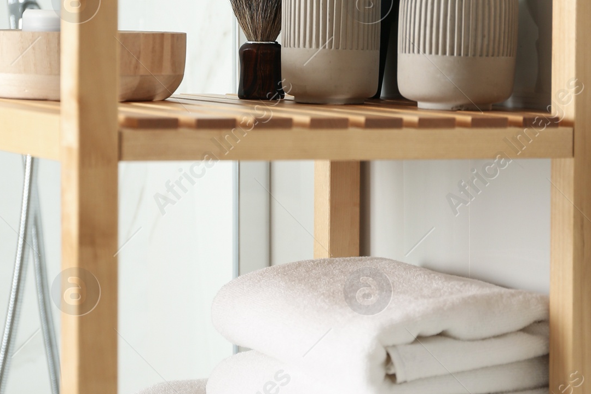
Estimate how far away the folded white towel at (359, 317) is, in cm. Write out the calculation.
Edge pixels: (211, 319), (546, 319)
True span ≈ 24.4 cm
Span in pixels = 546 - 211 = 335 px
Focal length ≈ 3020 px
Distance from the camera = focal length · true span / span in pixels = 3020 · 24.4 / 335 = 220.0 cm
